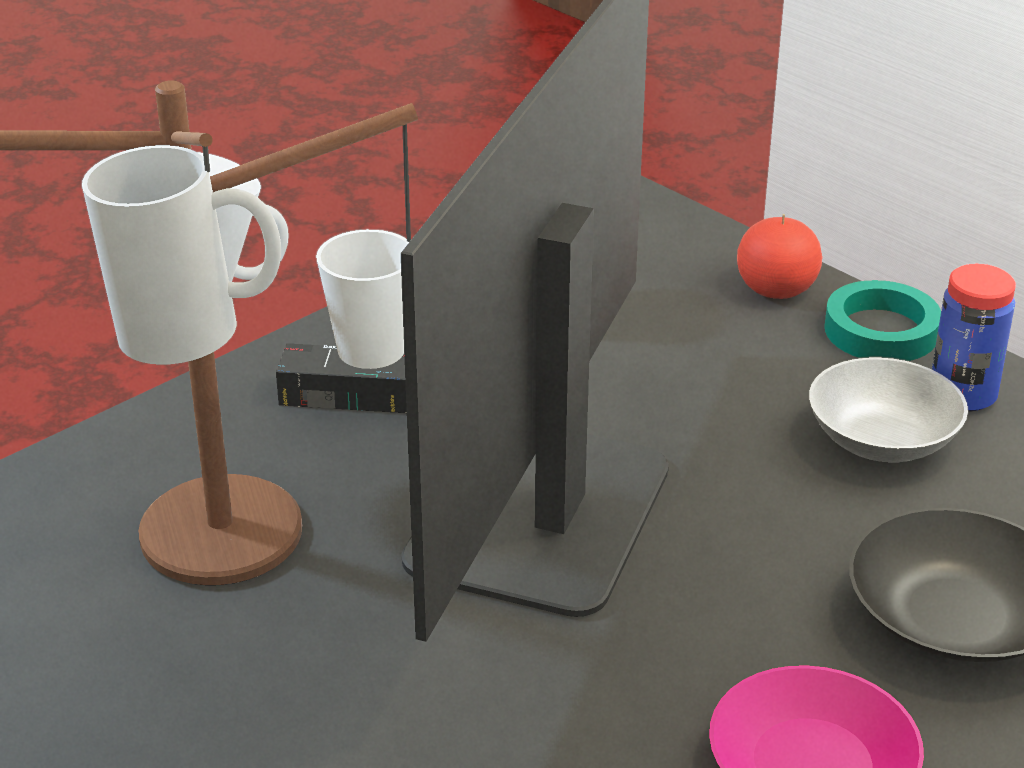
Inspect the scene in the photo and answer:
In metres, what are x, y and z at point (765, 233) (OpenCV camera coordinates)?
(0.241, -0.143, 1.737)

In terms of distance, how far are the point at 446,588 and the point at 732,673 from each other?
0.231 m

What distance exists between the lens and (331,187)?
137.66 inches

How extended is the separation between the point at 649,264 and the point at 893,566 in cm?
50.3

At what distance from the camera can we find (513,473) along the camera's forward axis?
4.547 ft

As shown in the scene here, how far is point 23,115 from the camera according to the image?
3746 mm

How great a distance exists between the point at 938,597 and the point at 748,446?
236mm

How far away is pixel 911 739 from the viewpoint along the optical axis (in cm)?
126.4

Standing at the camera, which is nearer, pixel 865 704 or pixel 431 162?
pixel 865 704

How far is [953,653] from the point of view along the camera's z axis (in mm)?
1315

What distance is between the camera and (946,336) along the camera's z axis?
1588mm

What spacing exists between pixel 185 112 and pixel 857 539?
63.2 centimetres

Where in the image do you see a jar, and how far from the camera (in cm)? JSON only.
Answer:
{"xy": [975, 331], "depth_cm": 156.7}

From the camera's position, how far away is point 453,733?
1.299m

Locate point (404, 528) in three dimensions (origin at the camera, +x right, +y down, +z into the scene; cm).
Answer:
(-8.8, 11.8, 148.7)

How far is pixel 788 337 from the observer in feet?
5.640

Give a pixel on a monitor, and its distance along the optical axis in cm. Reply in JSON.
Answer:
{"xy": [530, 344], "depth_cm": 136.0}

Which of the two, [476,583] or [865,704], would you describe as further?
[476,583]

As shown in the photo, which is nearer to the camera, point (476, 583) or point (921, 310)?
point (476, 583)
